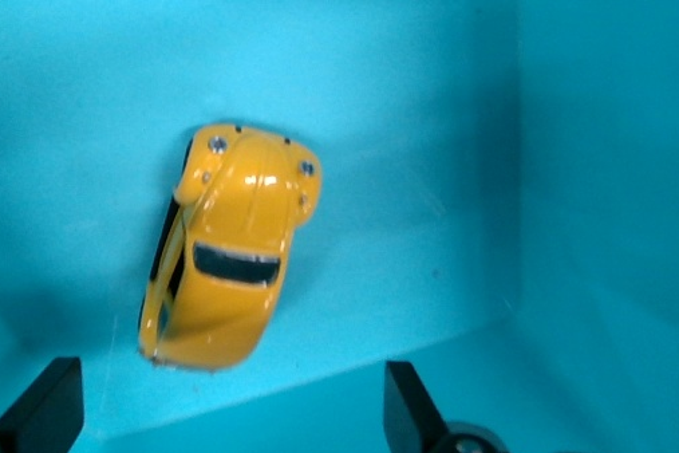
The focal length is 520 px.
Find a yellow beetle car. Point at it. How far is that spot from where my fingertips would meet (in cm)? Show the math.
Where the fingertips would meet: pixel (238, 373), depth: about 16.4 cm
Yellow beetle car: pixel (228, 245), depth: about 17.8 cm
Ahead = object depth - fingertip depth = 17.8 - 16.4 = 1.4 cm
Right of the fingertips: about -0.4 cm
Down from the fingertips: about -3.9 cm
Total distance = sqrt(ahead^2 + right^2 + down^2) = sqrt(1.4^2 + (-0.4)^2 + (-3.9)^2) = 4.2 cm
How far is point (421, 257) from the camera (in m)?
0.23
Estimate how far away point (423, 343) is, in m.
0.26
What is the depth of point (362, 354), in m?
0.26
